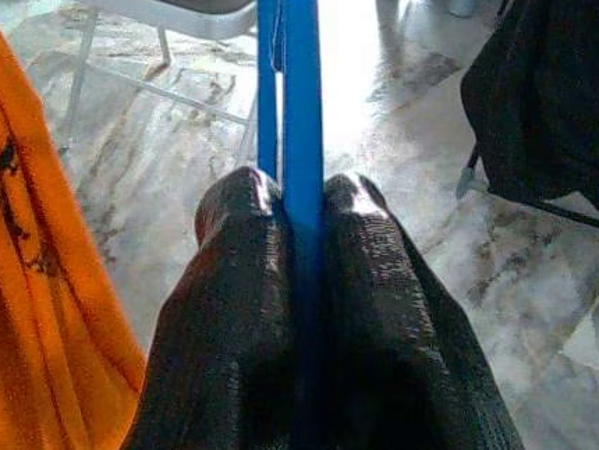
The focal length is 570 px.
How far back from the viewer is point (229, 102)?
1.286 meters

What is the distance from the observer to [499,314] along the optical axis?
39.01 inches

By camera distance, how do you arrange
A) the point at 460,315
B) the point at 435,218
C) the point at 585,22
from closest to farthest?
1. the point at 460,315
2. the point at 585,22
3. the point at 435,218

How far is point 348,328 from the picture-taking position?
0.065 meters

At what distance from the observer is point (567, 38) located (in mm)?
653

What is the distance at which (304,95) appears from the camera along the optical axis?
87 millimetres

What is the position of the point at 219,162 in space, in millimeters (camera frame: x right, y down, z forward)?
(-166, -127, 1145)

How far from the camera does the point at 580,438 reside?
0.873 m

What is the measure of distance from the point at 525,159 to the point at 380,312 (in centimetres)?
74.8

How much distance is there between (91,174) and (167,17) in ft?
1.276

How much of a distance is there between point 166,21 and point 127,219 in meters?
0.368

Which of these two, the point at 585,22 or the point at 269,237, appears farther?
the point at 585,22

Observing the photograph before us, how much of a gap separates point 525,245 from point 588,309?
0.150 metres

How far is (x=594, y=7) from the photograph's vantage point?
626 millimetres

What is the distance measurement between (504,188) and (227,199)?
2.627 feet

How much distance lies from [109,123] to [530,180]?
842 millimetres

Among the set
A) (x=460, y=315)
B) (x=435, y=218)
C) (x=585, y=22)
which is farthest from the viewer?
(x=435, y=218)

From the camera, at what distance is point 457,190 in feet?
3.858

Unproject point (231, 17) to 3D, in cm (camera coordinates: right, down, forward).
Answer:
(-10.2, -31.2, 82.9)

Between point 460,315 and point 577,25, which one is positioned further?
point 577,25

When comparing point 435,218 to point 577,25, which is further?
point 435,218

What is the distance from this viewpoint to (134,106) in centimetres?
123.4

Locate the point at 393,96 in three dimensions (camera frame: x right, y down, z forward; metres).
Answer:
(0.224, -0.308, 1.371)
